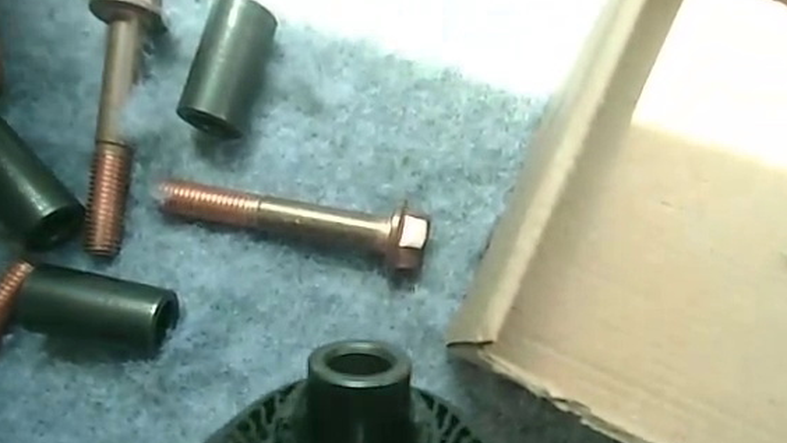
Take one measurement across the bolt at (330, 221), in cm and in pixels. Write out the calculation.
Physical span ≈ 7.3 cm
Opposite edges: (166, 181), (424, 245)
Span in the image = sqrt((424 - 166)^2 + (245 - 181)^2) = 266 px
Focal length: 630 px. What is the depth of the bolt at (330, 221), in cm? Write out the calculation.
Distance = focal length * physical span / span in the image = 630 * 7.3 / 266 = 17.3 cm
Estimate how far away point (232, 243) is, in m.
0.173
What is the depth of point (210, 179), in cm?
17.6
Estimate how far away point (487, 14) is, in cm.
18.4
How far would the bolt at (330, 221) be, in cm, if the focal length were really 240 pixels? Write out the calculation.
Distance = focal length * physical span / span in the image = 240 * 7.3 / 266 = 6.6 cm
